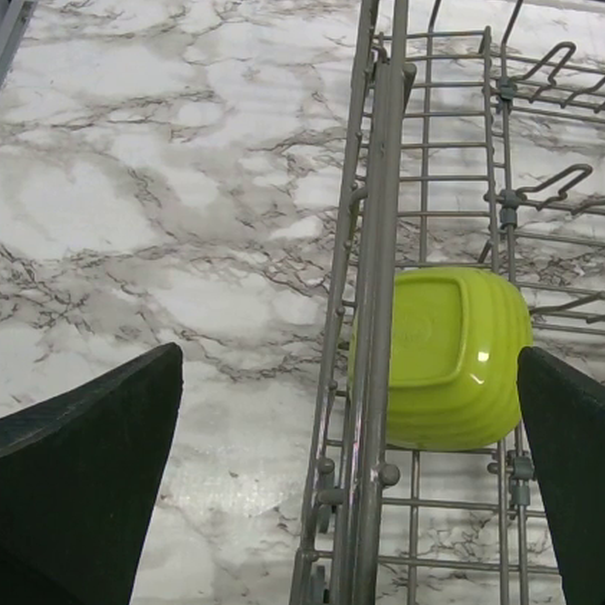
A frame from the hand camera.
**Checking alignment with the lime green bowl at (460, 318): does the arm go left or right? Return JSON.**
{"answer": "right"}

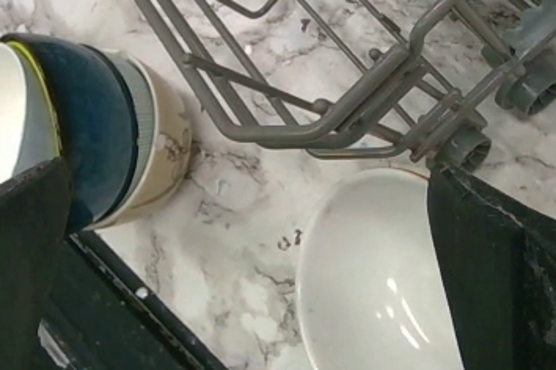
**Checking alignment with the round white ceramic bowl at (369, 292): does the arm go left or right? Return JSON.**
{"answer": "right"}

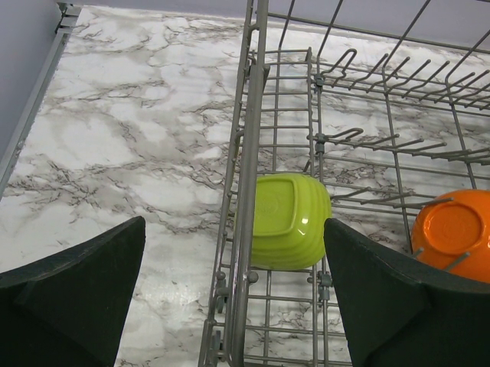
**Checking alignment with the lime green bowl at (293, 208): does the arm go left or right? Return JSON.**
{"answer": "right"}

